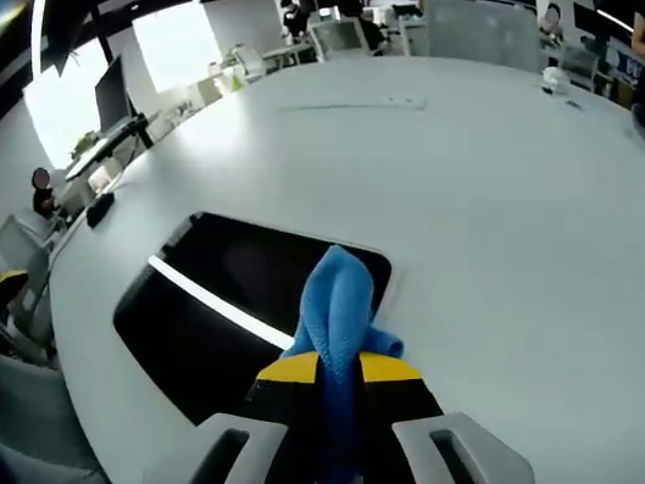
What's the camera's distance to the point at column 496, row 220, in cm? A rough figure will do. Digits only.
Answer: 17
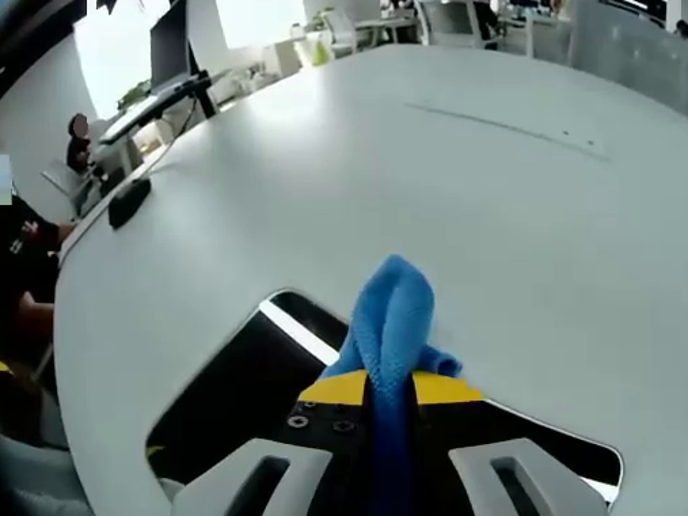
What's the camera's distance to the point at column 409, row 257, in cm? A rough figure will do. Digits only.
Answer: 18
